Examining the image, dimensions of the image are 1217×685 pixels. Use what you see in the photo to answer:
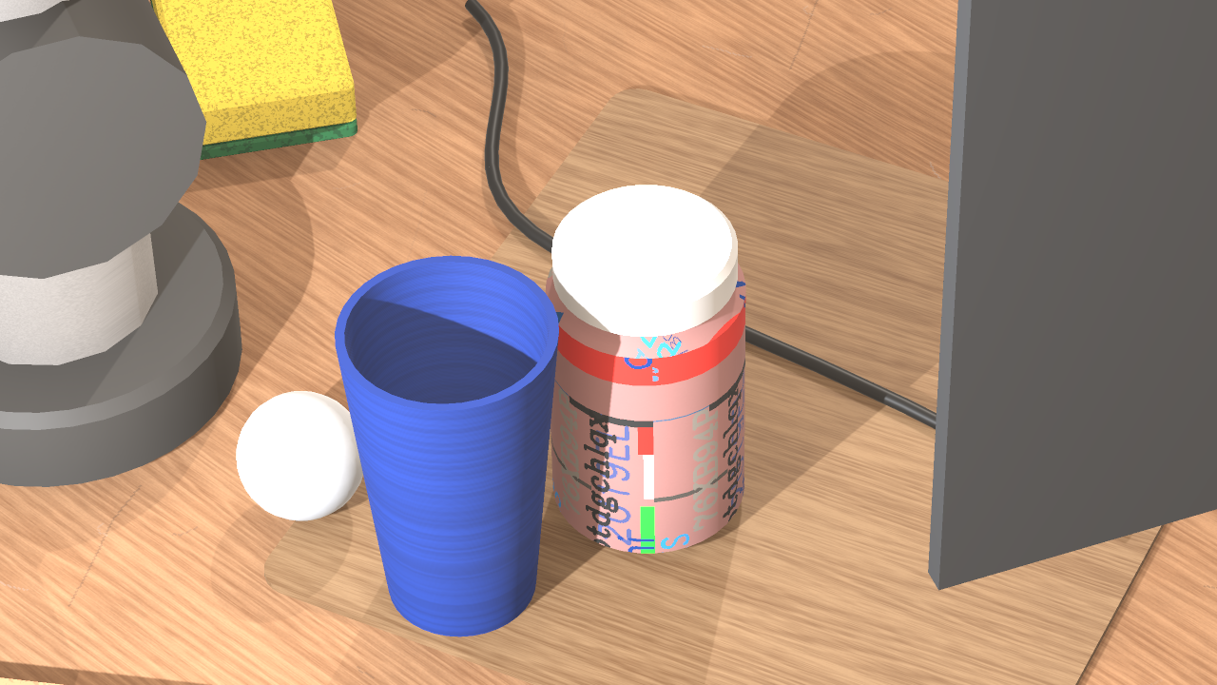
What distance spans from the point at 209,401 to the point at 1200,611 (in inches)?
13.36

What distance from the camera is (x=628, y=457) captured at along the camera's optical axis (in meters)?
1.32

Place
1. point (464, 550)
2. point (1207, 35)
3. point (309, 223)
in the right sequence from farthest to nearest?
point (309, 223) → point (464, 550) → point (1207, 35)

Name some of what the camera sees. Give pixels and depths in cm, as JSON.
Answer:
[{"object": "jar", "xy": [647, 369], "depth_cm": 128.8}, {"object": "cup", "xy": [453, 457], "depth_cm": 126.0}]

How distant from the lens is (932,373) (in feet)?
4.63

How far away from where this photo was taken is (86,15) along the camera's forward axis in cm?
128.0

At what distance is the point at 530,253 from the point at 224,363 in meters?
0.12

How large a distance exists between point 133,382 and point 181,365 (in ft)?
0.06

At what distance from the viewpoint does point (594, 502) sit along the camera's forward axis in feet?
4.39

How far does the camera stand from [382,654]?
132.7 centimetres

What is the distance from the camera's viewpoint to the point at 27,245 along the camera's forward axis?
4.317 ft

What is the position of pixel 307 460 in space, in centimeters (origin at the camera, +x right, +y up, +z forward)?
(-9.8, -3.8, 133.8)

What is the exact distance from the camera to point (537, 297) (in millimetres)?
1278

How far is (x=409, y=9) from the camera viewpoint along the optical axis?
1564 mm

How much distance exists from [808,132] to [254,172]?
20.3 centimetres

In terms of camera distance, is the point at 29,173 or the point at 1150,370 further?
the point at 29,173

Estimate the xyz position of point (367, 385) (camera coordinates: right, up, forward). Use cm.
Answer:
(-7.3, -1.3, 125.1)

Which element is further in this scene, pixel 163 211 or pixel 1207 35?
pixel 163 211
